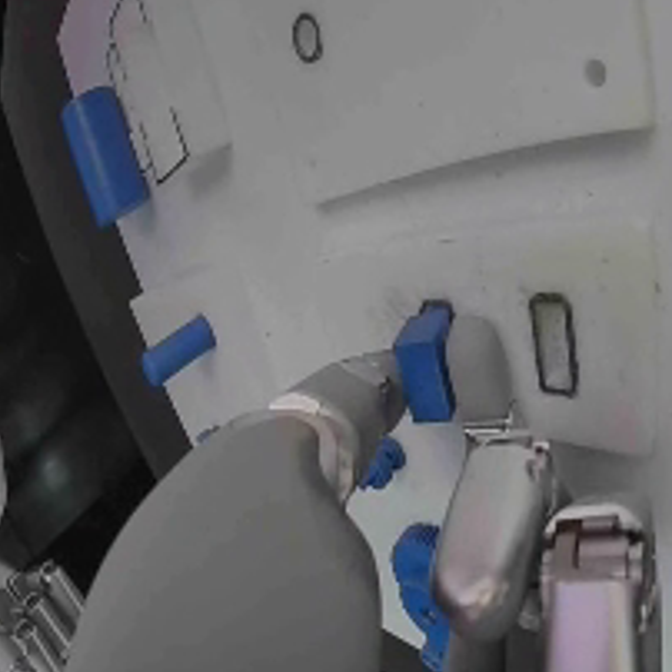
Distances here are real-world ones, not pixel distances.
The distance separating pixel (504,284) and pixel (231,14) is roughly 130 mm.
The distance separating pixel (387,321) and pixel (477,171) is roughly 50 mm.
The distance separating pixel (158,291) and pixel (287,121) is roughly 164 mm.
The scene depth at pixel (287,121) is 149 mm.
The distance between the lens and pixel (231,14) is 160 mm.
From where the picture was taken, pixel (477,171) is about 115 mm away.
